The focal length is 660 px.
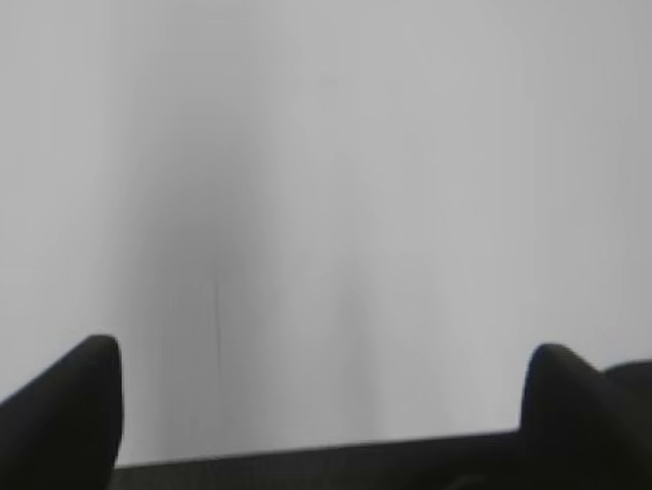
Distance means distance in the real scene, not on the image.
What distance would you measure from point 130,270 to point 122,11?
14.6cm

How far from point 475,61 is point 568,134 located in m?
0.06

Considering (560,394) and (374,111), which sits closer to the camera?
(560,394)

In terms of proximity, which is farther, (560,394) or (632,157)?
(632,157)

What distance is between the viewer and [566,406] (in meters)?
0.10

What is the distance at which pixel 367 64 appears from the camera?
0.35 meters

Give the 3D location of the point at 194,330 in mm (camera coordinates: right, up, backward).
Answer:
(-62, -40, -318)

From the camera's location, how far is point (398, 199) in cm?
33.1

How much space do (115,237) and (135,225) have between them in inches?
0.45

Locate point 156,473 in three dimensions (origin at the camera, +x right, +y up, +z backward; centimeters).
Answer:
(-7.4, -9.9, -30.0)

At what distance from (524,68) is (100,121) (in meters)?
0.22

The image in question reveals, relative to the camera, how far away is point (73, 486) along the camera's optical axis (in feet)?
0.32

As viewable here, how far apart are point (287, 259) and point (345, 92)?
0.309 feet

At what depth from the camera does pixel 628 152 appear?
335mm

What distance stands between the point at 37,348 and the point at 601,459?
284 mm

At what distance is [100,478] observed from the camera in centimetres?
11.0

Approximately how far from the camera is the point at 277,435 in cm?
30.5

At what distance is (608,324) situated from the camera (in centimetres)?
31.3

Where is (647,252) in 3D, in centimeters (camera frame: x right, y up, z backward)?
(15.2, -0.3, -32.1)

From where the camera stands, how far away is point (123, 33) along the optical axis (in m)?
0.36
